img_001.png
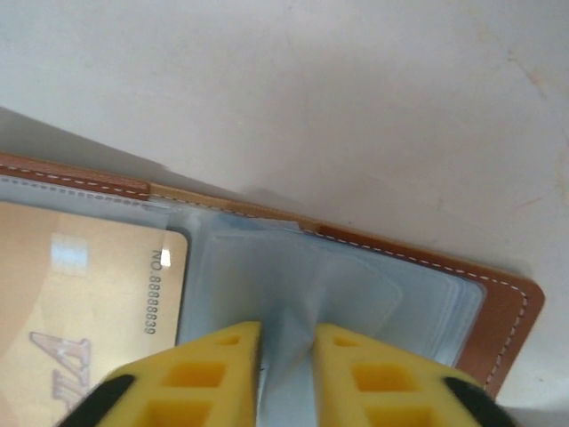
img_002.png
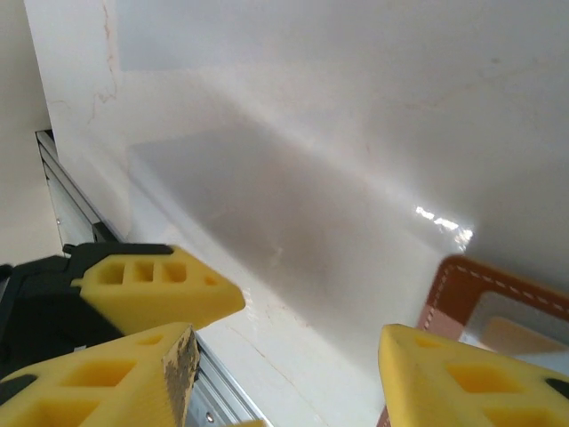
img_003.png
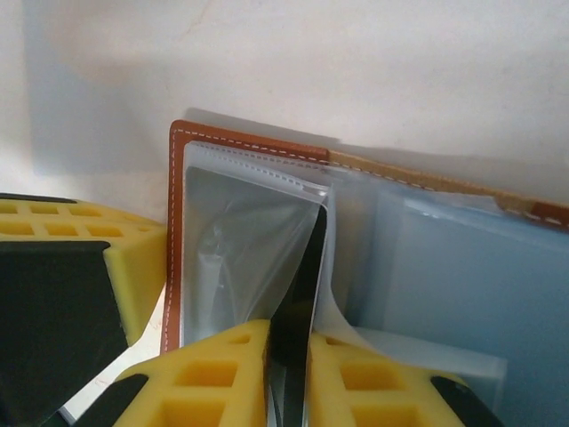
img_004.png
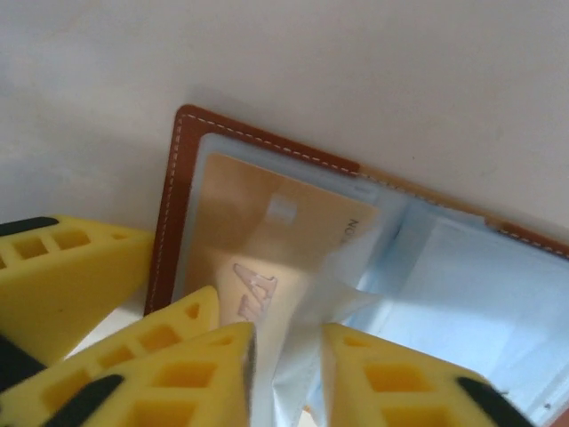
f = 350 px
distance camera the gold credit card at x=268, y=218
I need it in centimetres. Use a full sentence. The estimated depth of the gold credit card at x=268, y=218 from the camera is 10.9 cm.
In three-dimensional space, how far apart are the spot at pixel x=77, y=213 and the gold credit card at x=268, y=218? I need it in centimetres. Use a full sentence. As the crow flies, the spot at pixel x=77, y=213 to the gold credit card at x=268, y=218 is 8.6 cm.
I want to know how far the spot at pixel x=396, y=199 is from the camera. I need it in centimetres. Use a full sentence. The spot at pixel x=396, y=199 sits 10.4 cm from the camera.
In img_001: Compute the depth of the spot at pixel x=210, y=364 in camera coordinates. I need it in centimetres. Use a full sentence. The range from the camera to the spot at pixel x=210, y=364 is 7.0 cm.
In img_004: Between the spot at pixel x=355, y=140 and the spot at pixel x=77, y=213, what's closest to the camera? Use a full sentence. The nearer to the camera, of the spot at pixel x=355, y=140 and the spot at pixel x=77, y=213, is the spot at pixel x=355, y=140.
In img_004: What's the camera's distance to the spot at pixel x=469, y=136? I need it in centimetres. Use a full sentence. Relative to the camera, the spot at pixel x=469, y=136 sits at a depth of 9.6 cm.
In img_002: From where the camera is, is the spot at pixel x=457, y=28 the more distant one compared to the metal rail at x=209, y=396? No.
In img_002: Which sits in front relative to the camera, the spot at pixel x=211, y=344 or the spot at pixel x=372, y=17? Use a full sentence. Weighing the spot at pixel x=211, y=344 against the spot at pixel x=372, y=17 for camera distance, the nearer is the spot at pixel x=372, y=17.
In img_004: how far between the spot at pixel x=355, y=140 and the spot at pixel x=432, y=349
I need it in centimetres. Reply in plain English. Straight-line distance, the spot at pixel x=355, y=140 to the spot at pixel x=432, y=349: 7.0 cm.
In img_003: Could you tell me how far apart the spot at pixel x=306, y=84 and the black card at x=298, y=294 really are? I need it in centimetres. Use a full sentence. The distance from the spot at pixel x=306, y=84 to the black card at x=298, y=294 is 5.4 cm.
